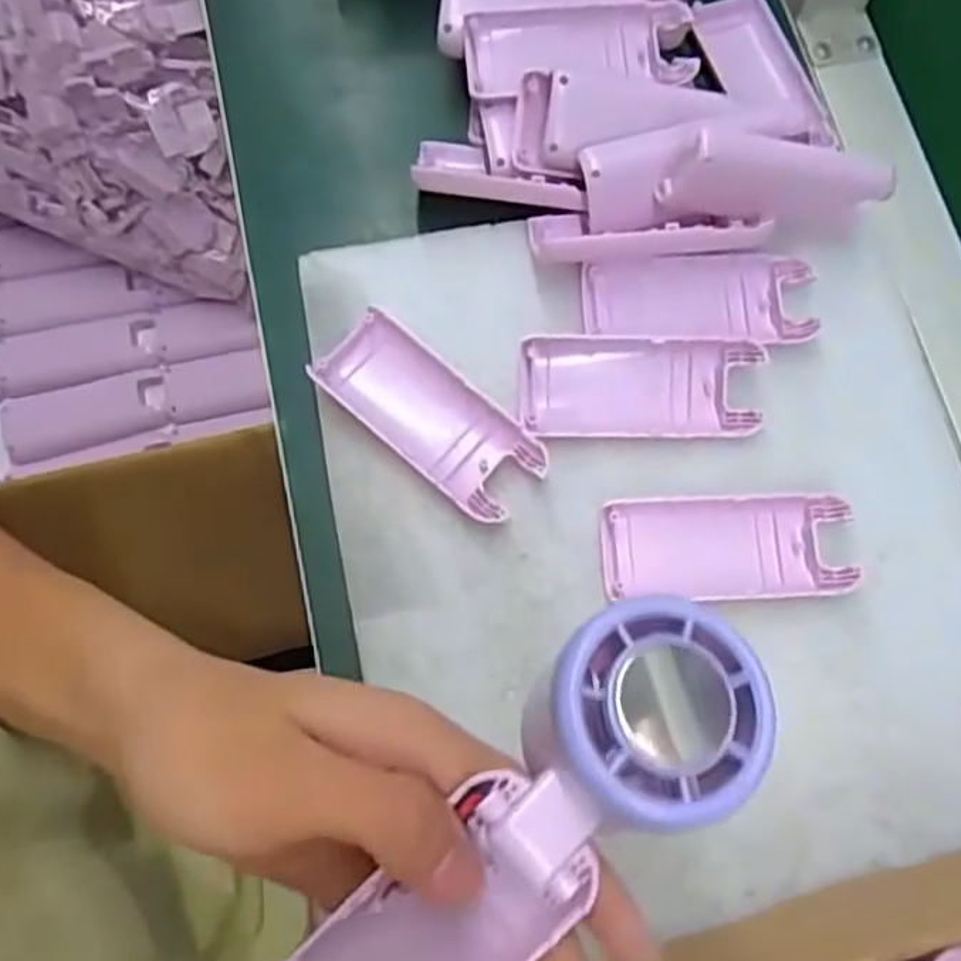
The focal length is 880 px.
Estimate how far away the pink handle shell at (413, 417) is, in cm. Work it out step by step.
Endpoints: (322, 358), (507, 517)
Physical size ≈ 10.4 cm
Size in the image = √((507 - 322)² + (517 - 358)²) = 244 px
Depth = focal length · physical size / size in the image = 880 · 10.4 / 244 = 37.5 cm
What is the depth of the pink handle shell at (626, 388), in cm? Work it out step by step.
Endpoints: (519, 361), (762, 361)
Physical size ≈ 10.5 cm
Size in the image = 762 - 519 = 243 px
Depth = focal length · physical size / size in the image = 880 · 10.5 / 243 = 38.0 cm
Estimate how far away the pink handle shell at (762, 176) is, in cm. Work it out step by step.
Endpoints: (665, 172), (894, 184)
Physical size ≈ 10.0 cm
Size in the image = √((894 - 665)² + (184 - 172)²) = 229 px
Depth = focal length · physical size / size in the image = 880 · 10.0 / 229 = 38.4 cm
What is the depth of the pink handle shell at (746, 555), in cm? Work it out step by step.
Endpoints: (602, 575), (859, 567)
Physical size ≈ 10.8 cm
Size in the image = √((859 - 602)² + (575 - 567)²) = 257 px
Depth = focal length · physical size / size in the image = 880 · 10.8 / 257 = 37.0 cm
